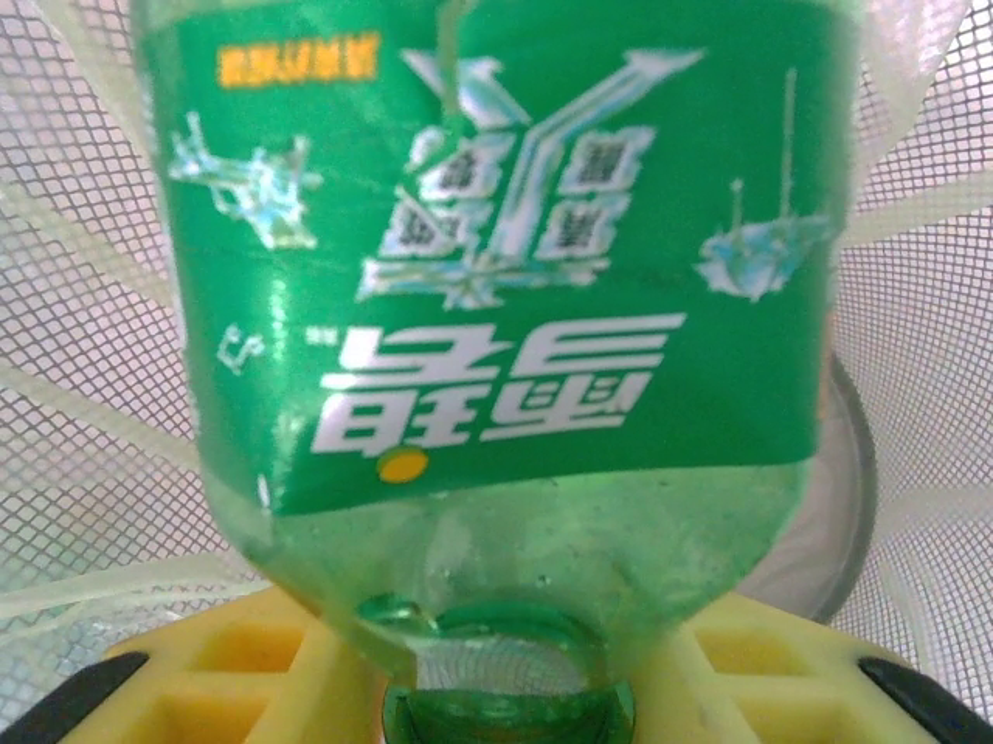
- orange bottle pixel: not in frame
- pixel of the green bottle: (497, 310)
